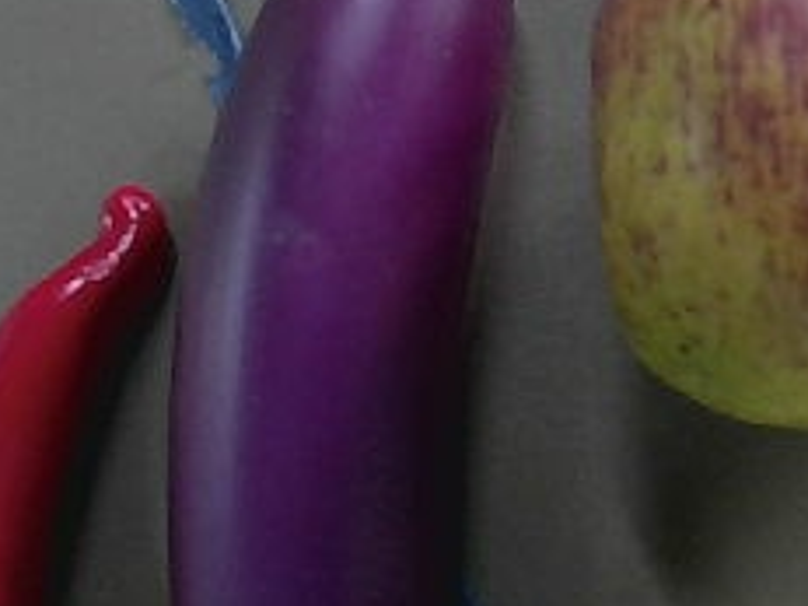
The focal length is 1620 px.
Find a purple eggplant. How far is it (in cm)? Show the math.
Location: (334, 229)
Edges: (172, 463), (462, 486)
Span in the image = sqrt((462 - 172)^2 + (486 - 463)^2) = 291 px
Actual span ≈ 4.3 cm
Depth = focal length * actual span / span in the image = 1620 * 4.3 / 291 = 23.9 cm
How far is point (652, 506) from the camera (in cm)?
25.4
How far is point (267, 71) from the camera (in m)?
0.238
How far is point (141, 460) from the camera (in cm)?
27.6
